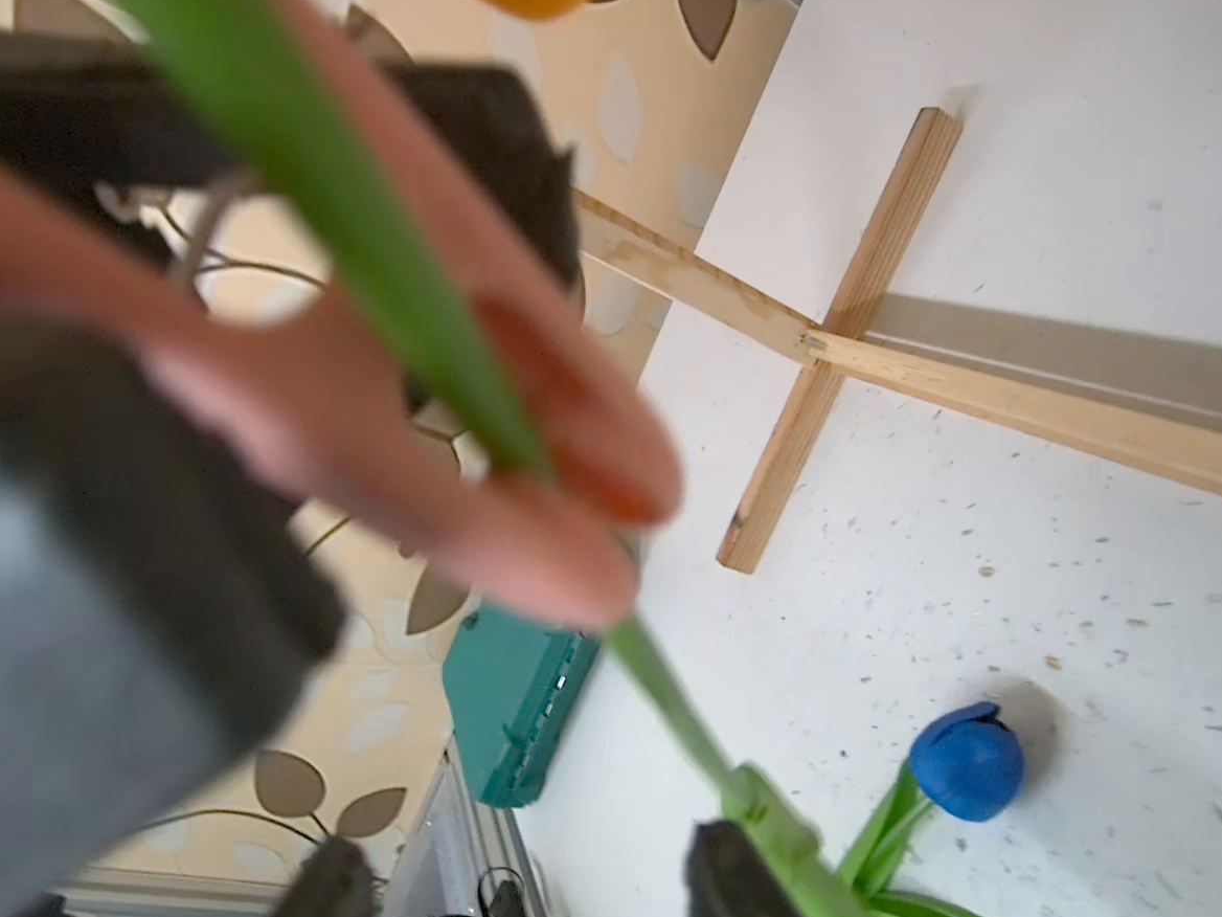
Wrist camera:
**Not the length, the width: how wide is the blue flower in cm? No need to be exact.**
4 cm

